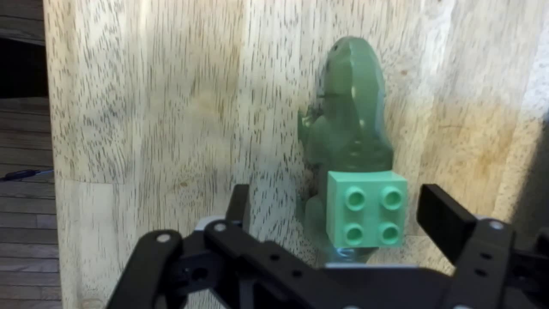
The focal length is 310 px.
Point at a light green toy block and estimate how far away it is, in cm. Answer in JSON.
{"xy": [366, 198], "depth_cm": 13.8}
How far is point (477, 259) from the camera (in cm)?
9.0
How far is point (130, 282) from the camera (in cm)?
8.7
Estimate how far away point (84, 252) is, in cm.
20.3
